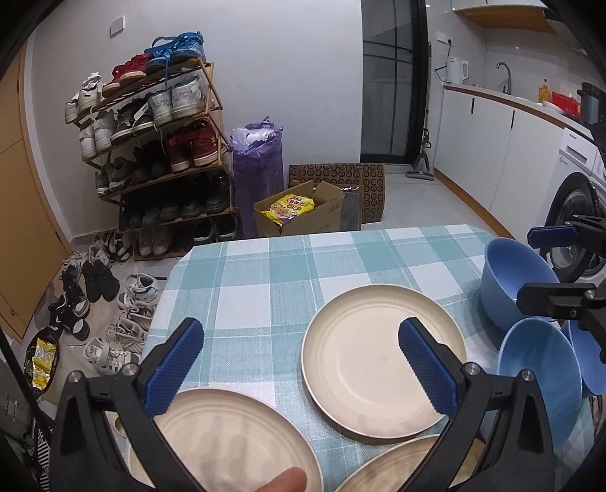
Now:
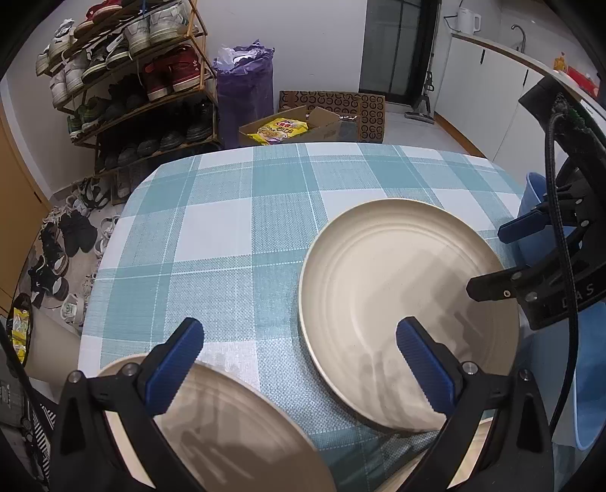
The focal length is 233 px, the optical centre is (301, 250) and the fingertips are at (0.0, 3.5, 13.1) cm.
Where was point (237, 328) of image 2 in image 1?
[261, 374]
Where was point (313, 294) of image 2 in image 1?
[311, 352]
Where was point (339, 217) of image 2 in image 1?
[332, 300]
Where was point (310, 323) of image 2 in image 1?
[308, 371]
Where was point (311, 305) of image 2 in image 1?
[309, 359]
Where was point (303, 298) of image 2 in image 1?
[304, 355]
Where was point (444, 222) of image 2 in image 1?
[413, 298]
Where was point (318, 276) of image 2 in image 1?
[316, 340]
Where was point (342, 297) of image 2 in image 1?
[332, 355]
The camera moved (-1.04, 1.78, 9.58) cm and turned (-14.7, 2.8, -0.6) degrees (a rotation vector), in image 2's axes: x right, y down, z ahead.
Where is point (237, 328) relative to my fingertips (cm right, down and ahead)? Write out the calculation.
Match in image 1: (261, 374)
Lens distortion: too large to triangulate
Depth by eye: about 15.9 cm
Right of the camera: about -4.7 cm
Down from the camera: about 5.6 cm
Offset = (right, down, depth) - fingertips = (-4.7, 5.6, 15.9) - (0.0, 3.5, 13.1) = (-4.7, 2.1, 2.8) cm
Would the fingertips close on that exact spot? no
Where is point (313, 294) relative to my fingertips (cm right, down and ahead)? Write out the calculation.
Match in image 1: (311, 352)
Lens distortion: small
Without the rotation = (311, 352) rotated by (14.7, -2.8, 0.6) degrees = (299, 287)
Parallax in x = 299 - 313 = -14 px
Pixels from centre = 299 - 301 = -2 px
Depth = (focal length * move right - pixels from centre * move ahead) / parallax = (233 * (-1.04) - (-2) * 9.58) / (-14) = (-242.32 - (-19.16)) / (-14) = -223.16 / (-14) = 15.9 cm
Right of the camera = (x - centre x) * depth / focal length = (313 - 301) * 15.9 / 233 = 0.8 cm
Down from the camera = (y - centre y) * depth / focal length = (294 - 250) * 15.9 / 233 = 3.0 cm
Offset = (right, down, depth) - fingertips = (0.8, 3.0, 15.9) - (0.0, 3.5, 13.1) = (0.8, -0.5, 2.8) cm
Would the fingertips close on that exact spot? no
